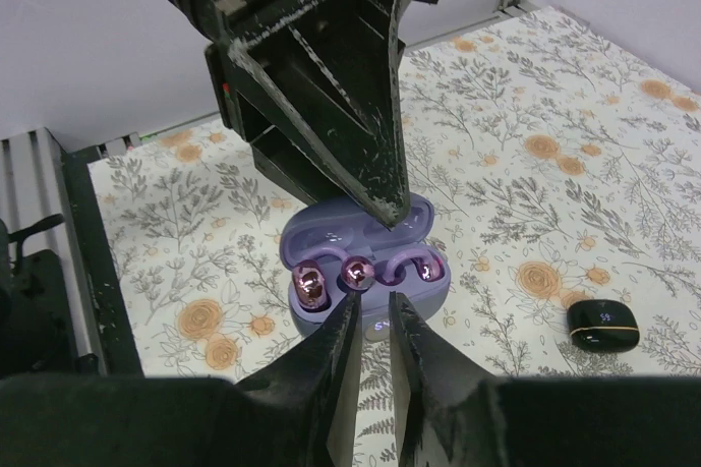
1. For my lab report, what is the width of the small black case at pixel (601, 320)? Tell me briefly.
Close to 2in.
2. Camera-to-pale purple charging case at pixel (335, 224) range? Tell me briefly.
Maybe 6in.
3. Which one is closer to the lens, the small black case at pixel (601, 320) or the pale purple earbud at pixel (427, 265), in this image? Tell me briefly.
The pale purple earbud.
4. Let me check the distance from the small black case at pixel (601, 320) to the pale purple charging case at pixel (335, 224). Tell me briefly.
Roughly 11in in a straight line.
